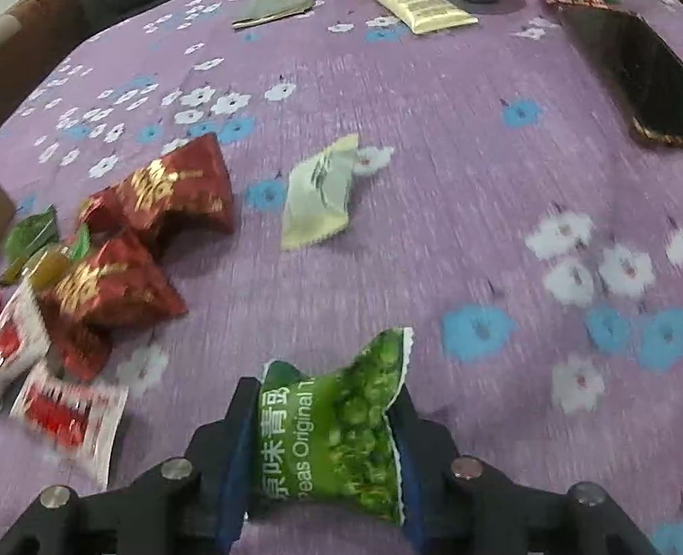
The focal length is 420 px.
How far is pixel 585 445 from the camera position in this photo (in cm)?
10.3

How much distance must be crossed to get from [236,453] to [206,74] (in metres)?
0.307

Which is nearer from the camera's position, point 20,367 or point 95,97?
point 20,367

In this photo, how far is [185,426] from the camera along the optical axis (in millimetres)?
136

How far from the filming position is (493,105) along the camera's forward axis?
199 millimetres

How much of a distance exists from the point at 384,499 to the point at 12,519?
0.171m

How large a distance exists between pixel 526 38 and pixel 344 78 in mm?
135

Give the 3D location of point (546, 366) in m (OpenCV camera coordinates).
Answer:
(0.066, 0.028, 0.120)

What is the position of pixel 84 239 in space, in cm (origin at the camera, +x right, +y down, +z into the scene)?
(-12.5, -1.9, 17.5)

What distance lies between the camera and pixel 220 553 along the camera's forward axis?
6.3cm

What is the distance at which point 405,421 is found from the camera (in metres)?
0.094

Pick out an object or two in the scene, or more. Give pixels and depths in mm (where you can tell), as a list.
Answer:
- dark phone (657, 87)
- flat grey-green pouch (278, 3): 363 mm
- green pea packet (336, 432): 94 mm
- worktop (529, 202): 158 mm
- pale cream packet (319, 195): 166 mm

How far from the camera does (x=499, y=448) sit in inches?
4.33

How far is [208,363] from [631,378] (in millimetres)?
151

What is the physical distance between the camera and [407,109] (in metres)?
0.211

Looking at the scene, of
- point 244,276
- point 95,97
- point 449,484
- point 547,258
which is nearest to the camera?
point 449,484

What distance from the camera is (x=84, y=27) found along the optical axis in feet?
3.931

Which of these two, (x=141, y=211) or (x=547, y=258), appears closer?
(x=547, y=258)
